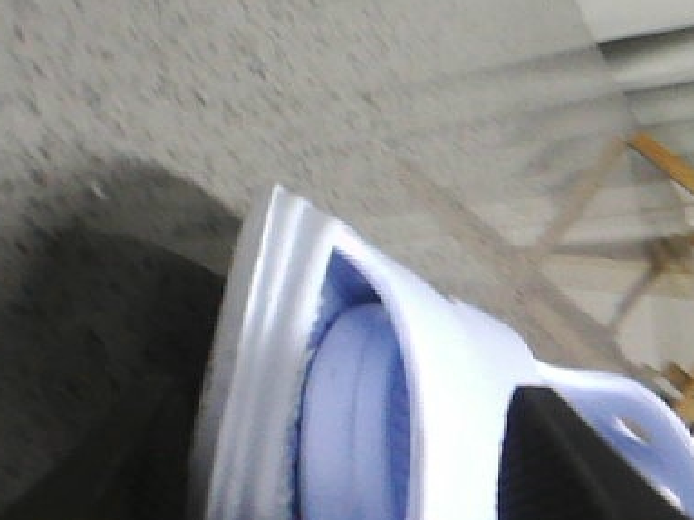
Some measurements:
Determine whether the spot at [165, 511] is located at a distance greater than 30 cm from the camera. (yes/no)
no
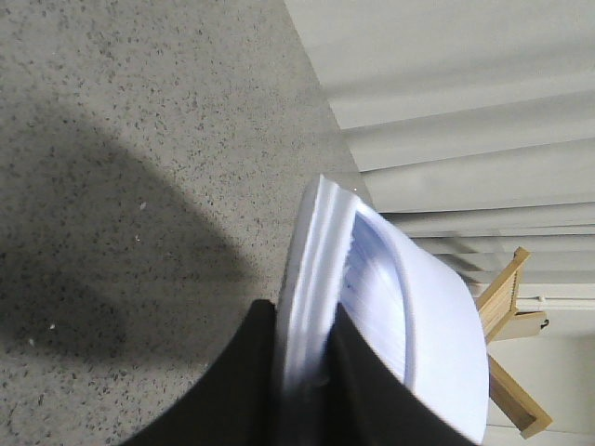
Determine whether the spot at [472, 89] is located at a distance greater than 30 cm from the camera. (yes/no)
yes
